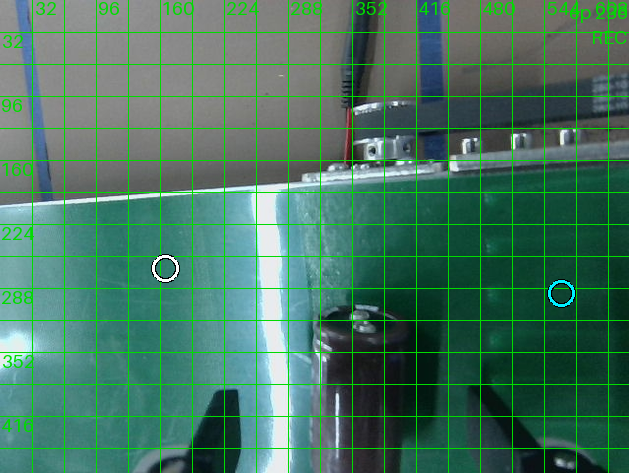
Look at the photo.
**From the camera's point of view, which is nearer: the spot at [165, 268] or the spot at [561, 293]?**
the spot at [561, 293]

